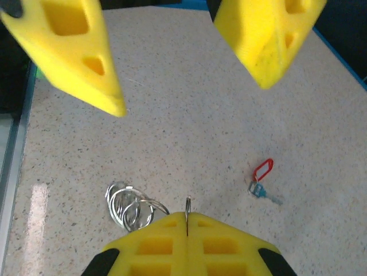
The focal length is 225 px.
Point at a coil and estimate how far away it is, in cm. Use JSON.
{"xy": [129, 204], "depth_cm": 28.3}
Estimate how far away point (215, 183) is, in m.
0.323
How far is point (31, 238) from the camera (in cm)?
24.2
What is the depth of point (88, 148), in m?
0.314
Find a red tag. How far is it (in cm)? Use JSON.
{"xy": [263, 169], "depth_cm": 35.0}
